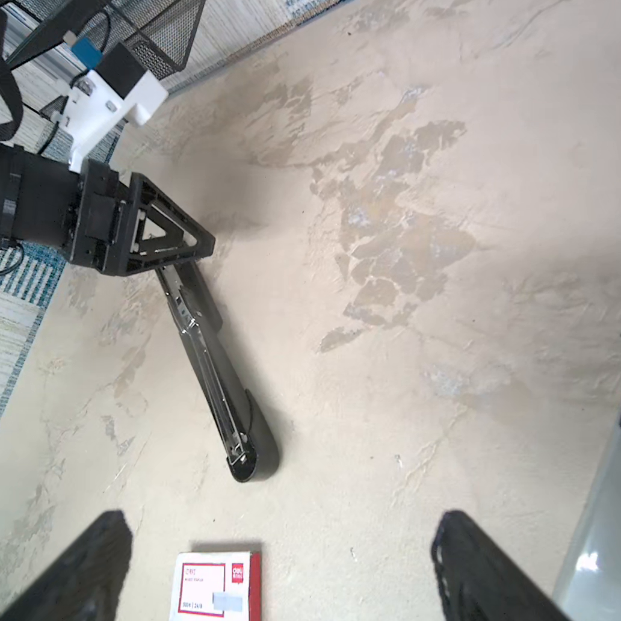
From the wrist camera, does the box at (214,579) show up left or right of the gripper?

left

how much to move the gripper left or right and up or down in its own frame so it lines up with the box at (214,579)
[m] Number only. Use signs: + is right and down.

-0.041, 0.175

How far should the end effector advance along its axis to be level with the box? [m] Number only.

0.098

